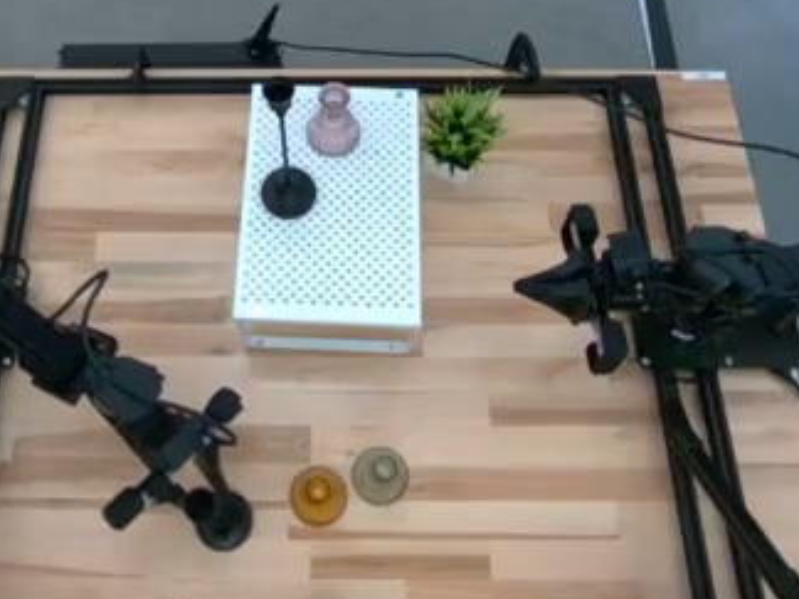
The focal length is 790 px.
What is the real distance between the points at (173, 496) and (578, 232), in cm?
53.6
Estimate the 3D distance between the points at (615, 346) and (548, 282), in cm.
10.0
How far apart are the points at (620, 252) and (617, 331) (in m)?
0.08
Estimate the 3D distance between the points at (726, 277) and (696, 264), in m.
0.03
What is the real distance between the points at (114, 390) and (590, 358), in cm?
50.3
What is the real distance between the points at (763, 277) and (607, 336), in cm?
20.1
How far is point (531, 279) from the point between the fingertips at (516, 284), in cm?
1.7
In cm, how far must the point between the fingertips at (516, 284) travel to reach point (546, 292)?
3.3
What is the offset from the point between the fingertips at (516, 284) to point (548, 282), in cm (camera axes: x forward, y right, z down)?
-1.1, 3.3, -0.4
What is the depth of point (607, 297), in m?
0.85
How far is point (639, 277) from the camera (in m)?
0.80
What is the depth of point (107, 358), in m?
0.78
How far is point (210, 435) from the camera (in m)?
0.85
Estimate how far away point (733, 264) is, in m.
0.78
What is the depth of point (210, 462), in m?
0.83
